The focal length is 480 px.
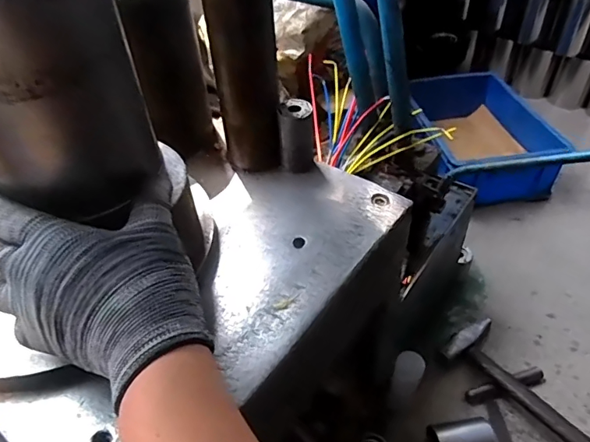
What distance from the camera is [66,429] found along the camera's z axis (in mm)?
344

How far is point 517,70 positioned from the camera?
1.53 m

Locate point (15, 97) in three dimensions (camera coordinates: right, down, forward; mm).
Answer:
(-152, -68, 274)

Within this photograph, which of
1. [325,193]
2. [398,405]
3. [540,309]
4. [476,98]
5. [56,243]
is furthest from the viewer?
[476,98]

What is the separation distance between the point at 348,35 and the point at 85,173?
0.39 metres

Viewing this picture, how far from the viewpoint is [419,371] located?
703 millimetres

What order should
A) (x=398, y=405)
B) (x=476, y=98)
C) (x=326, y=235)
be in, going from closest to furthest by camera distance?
(x=326, y=235) < (x=398, y=405) < (x=476, y=98)

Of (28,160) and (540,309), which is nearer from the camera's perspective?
(28,160)

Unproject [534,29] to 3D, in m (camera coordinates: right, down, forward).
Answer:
(0.730, -0.583, 1.428)

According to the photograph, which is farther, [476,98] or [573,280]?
[476,98]

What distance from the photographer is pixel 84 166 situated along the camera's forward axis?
1.100 feet

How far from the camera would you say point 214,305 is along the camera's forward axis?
0.41 meters

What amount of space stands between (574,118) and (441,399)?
1073 millimetres

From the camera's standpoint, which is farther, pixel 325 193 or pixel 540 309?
pixel 540 309

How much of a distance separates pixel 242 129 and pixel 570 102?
137.6 centimetres

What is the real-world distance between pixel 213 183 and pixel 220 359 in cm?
21.8

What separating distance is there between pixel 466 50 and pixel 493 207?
2.201 feet

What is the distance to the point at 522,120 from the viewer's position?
4.034ft

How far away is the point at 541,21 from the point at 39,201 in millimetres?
1520

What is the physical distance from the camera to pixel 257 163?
540mm

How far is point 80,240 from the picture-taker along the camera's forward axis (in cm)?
29.7

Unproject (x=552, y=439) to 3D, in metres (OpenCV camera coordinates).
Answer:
(0.409, 0.347, 0.732)

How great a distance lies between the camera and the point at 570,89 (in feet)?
4.81
